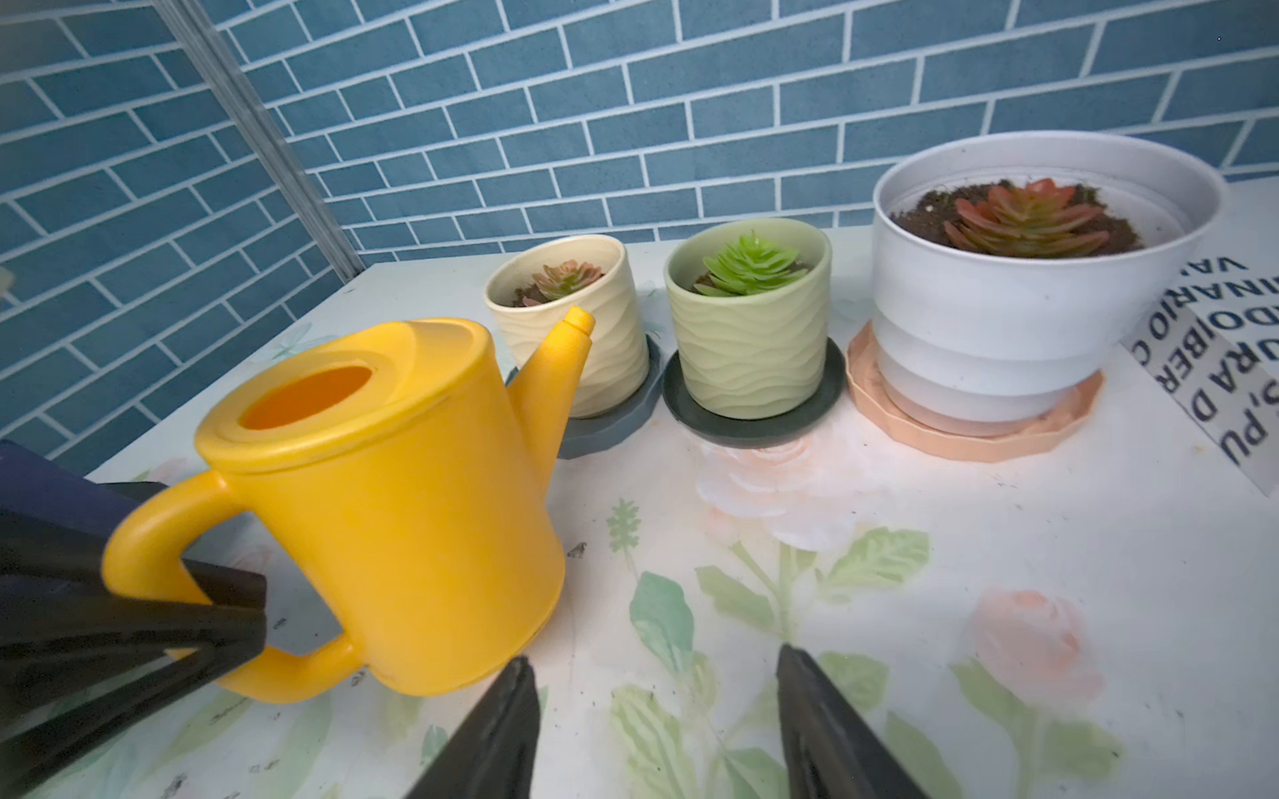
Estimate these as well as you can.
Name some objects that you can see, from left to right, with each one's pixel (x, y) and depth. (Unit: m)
dark green plant saucer: [583, 436], 0.329 m
cream plant pot: [617, 364], 0.331 m
green succulent: [753, 265], 0.283 m
cream plant pot: [763, 355], 0.275 m
dark green plant saucer: [788, 427], 0.302 m
pink plant saucer: [868, 389], 0.306 m
white plant pot: [980, 344], 0.212 m
red succulent: [1038, 219], 0.220 m

